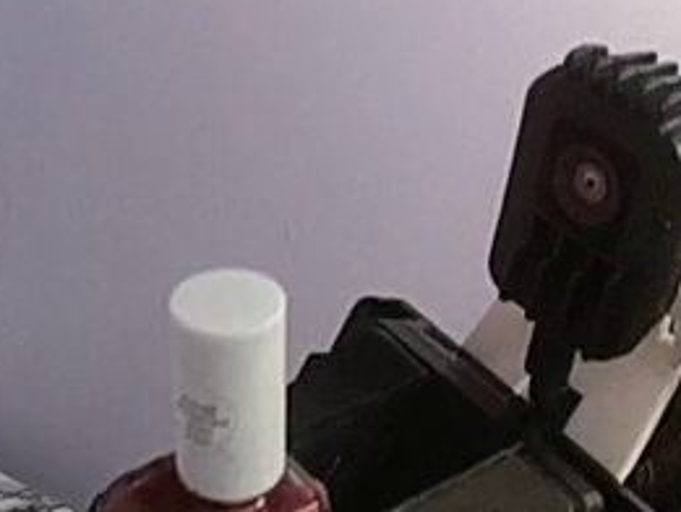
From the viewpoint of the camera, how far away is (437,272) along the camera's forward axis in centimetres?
69.0

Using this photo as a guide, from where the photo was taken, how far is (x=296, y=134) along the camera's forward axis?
69.2 centimetres

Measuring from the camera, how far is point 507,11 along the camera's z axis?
65.0 centimetres

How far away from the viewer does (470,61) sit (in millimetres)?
660

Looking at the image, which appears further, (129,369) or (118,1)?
(129,369)

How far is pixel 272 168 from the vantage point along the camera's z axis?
2.291 feet

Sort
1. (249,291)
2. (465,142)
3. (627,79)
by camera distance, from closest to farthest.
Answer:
1. (249,291)
2. (627,79)
3. (465,142)

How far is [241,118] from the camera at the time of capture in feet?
2.287

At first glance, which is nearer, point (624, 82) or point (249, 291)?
point (249, 291)

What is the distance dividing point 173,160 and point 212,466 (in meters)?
0.612

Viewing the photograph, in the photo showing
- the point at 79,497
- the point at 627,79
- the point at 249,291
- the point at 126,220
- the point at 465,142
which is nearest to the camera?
the point at 249,291

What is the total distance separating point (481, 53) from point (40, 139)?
0.379m

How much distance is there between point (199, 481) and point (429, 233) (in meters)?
0.572

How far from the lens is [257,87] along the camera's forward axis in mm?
690

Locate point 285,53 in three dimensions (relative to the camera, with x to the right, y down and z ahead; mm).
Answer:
(-41, -159, 683)

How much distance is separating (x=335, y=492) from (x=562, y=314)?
0.190ft

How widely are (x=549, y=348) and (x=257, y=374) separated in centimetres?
8.4

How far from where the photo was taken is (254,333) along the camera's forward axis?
0.367 ft

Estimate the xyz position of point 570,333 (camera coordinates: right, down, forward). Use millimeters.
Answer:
(45, 15, 168)

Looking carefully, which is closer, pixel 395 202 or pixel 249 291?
pixel 249 291

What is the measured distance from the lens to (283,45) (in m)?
0.682

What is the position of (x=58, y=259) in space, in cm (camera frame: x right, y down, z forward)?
(-24.6, 0.4, 74.3)
